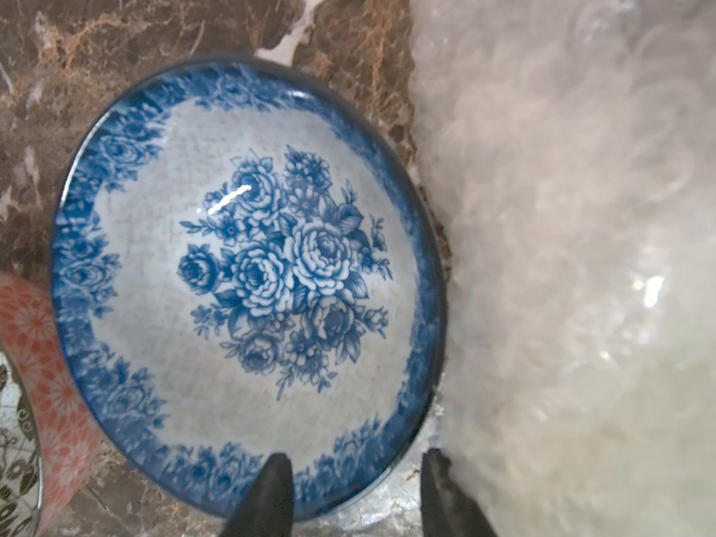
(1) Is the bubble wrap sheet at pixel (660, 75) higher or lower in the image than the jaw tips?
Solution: Higher
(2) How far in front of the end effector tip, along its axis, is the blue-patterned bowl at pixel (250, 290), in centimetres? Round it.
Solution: Approximately 6cm
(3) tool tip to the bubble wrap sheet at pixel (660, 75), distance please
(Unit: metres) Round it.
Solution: Approximately 0.09m
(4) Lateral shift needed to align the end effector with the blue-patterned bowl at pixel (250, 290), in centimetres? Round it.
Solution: Left by 4cm
